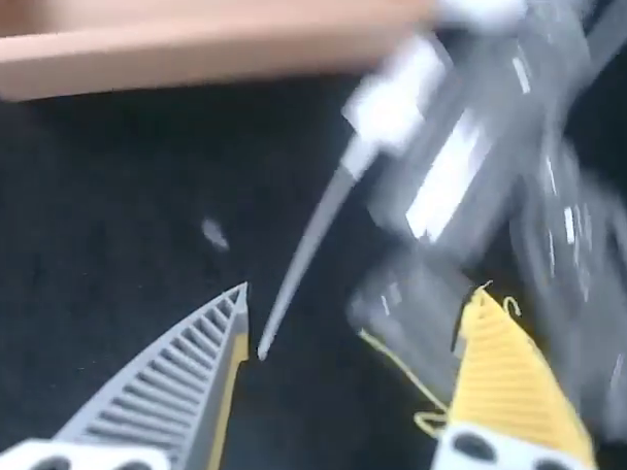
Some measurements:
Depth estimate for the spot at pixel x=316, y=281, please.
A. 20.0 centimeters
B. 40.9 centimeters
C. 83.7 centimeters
A
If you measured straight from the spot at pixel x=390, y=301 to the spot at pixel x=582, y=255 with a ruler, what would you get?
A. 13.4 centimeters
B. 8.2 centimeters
B
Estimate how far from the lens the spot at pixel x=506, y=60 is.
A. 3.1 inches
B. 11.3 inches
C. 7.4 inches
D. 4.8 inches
C
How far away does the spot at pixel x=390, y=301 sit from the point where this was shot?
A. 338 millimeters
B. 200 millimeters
B
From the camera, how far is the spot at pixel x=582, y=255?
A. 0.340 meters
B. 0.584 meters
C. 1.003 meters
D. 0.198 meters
D
